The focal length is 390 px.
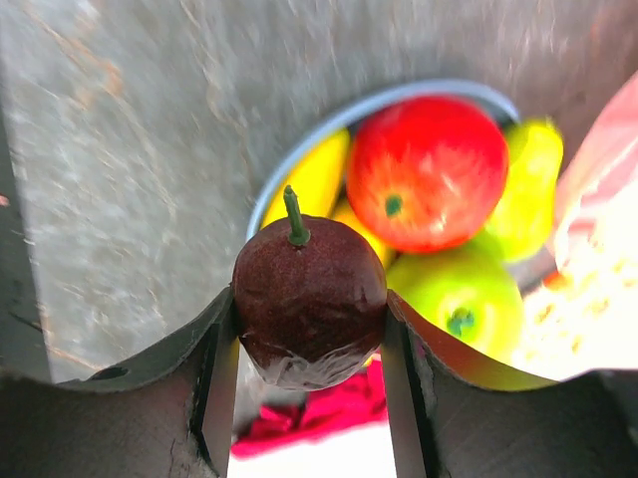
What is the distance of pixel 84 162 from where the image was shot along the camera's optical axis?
192mm

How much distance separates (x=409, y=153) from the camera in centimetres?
16.6

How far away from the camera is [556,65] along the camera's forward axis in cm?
24.3

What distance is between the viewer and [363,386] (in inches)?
19.06

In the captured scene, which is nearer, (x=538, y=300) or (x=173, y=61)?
(x=173, y=61)

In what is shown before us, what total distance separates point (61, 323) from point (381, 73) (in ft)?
0.863

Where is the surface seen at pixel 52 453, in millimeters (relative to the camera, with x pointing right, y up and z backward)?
(-28, -23, -41)

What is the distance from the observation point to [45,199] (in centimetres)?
19.9

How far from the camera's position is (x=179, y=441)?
6.9 cm

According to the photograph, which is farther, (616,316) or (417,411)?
(616,316)

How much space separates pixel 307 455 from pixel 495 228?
1.834 ft

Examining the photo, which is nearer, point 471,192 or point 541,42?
point 471,192

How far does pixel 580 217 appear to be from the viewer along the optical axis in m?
0.206

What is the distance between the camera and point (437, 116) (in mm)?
173

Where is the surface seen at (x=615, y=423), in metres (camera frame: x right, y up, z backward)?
(0.026, -0.016, -0.033)

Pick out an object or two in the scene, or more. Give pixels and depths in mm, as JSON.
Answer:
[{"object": "dark purple fruit", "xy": [310, 300], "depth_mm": 112}, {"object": "blue plate", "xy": [283, 167], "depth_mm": 197}]

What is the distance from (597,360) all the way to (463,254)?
0.563 metres
